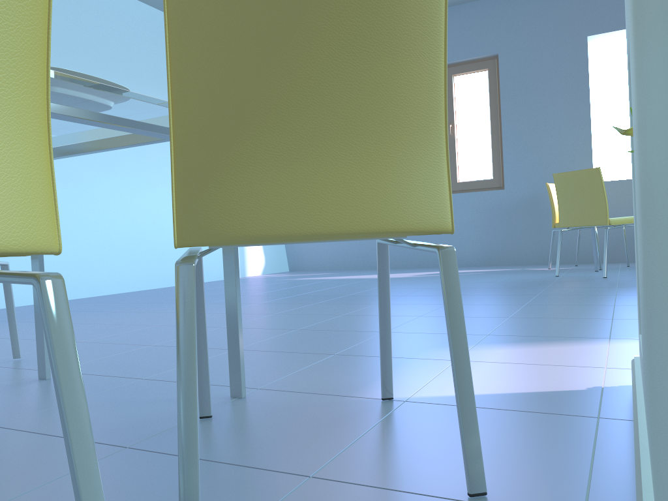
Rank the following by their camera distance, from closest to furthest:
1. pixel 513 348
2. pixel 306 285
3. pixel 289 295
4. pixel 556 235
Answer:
pixel 513 348, pixel 289 295, pixel 306 285, pixel 556 235

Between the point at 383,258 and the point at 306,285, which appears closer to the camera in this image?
the point at 383,258

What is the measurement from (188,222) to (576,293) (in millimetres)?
2602

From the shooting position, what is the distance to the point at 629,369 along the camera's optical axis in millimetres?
1318

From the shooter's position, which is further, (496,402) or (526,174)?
(526,174)

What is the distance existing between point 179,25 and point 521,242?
16.5ft

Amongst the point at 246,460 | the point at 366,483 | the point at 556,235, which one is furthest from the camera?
the point at 556,235

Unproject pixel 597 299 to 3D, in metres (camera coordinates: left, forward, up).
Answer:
(-1.19, 2.62, -0.22)

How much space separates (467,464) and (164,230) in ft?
14.7

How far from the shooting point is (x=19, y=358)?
1865 millimetres

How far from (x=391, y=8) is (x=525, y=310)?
1881 mm

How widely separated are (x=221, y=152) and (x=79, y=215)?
3883 millimetres

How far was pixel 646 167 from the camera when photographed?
1.35 feet

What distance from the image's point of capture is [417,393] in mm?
1208

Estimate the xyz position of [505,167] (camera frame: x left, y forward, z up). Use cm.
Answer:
(-160, 537, 77)

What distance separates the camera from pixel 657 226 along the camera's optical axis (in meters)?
0.29

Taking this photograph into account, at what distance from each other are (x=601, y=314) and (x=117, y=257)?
353 cm

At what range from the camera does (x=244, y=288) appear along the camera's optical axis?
436cm

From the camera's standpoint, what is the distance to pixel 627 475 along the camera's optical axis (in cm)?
76

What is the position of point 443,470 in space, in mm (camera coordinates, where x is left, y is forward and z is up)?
(-154, 811, -308)

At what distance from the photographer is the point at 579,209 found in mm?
3796

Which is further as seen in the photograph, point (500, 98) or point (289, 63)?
point (500, 98)

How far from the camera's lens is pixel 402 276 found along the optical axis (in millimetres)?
4747
